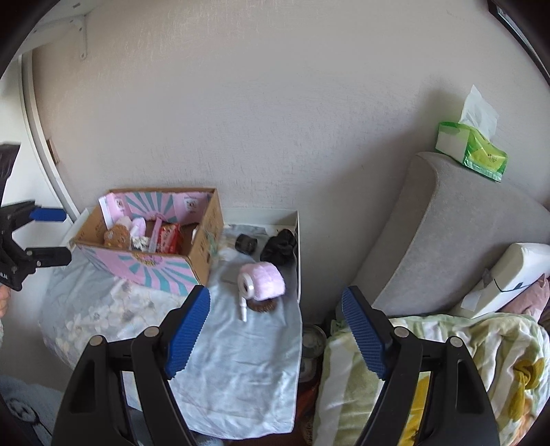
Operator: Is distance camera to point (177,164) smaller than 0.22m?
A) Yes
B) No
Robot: B
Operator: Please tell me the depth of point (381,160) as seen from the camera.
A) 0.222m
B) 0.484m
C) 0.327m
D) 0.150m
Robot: C
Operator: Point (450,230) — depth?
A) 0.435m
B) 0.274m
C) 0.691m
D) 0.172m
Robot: B
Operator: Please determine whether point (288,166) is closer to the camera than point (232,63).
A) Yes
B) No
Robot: B
